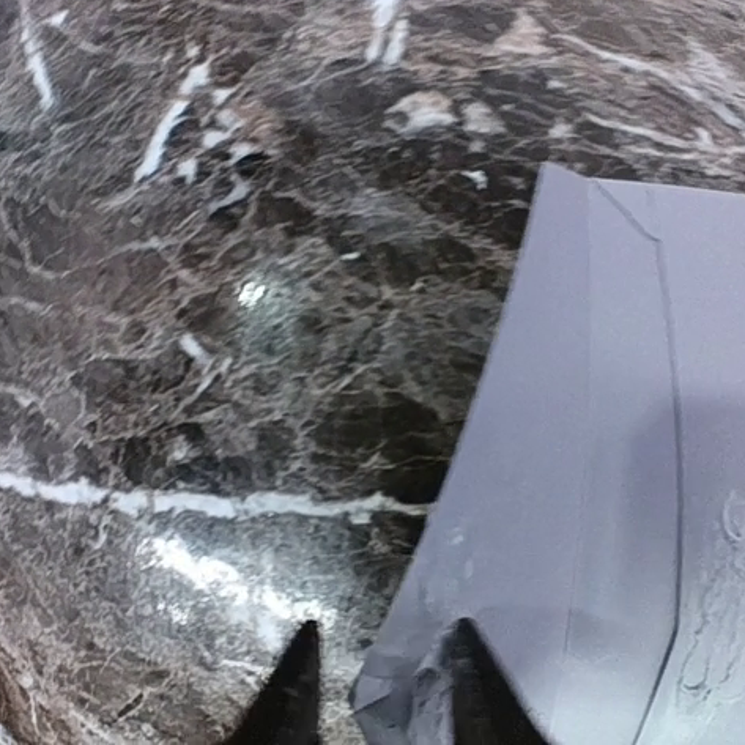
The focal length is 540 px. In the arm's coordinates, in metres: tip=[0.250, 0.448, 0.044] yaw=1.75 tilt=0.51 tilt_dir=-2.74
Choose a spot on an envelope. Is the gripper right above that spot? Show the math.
Envelope: pixel (714, 462)
Spot straight below the gripper: (400, 593)
Offset right in the image ≈ 0.075 m
Offset up in the image ≈ 0.030 m
Image right, in the arm's axes = (cos(yaw), sin(yaw)) = (cos(1.75), sin(1.75)) = (-0.178, 0.984)
Image up, in the arm's axes = (-sin(yaw), cos(yaw)) = (-0.984, -0.178)
Move = offset right · image right + offset up · image up = 0.075 · (-0.178, 0.984) + 0.030 · (-0.984, -0.178) = (-0.043, 0.068) m
New position = tip + move = (0.250, 0.448) + (-0.043, 0.068) = (0.207, 0.516) m
Distance to move = √((-0.043)² + 0.068²) = 0.080 m
Lined up (within 0.02 m)? 0.080 ≥ 0.02, so no
